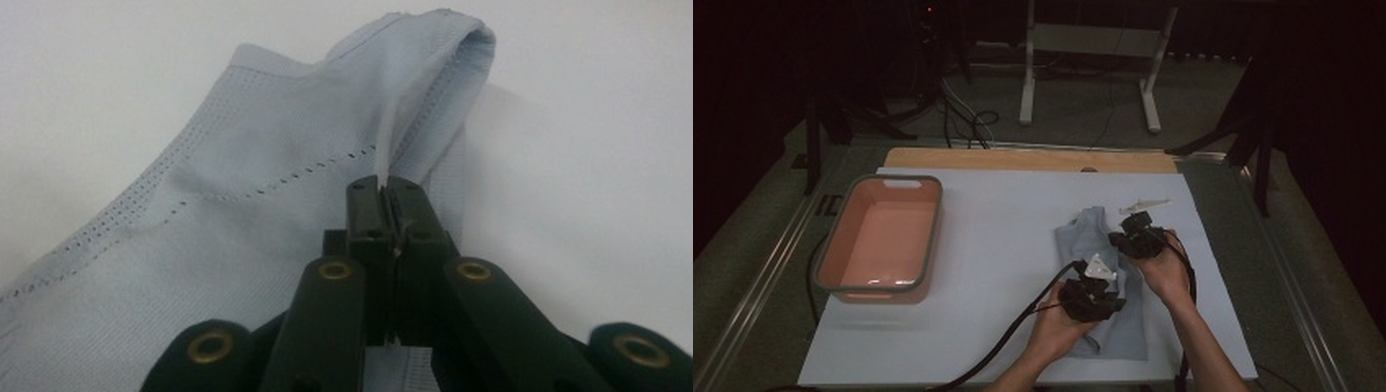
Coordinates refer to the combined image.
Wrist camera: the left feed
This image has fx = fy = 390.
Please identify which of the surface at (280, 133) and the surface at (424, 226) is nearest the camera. It's the surface at (424, 226).
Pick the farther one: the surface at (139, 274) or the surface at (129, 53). The surface at (129, 53) is farther.
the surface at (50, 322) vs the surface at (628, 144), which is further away The surface at (628, 144) is further away.
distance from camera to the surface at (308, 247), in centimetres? The depth is 15.9cm.
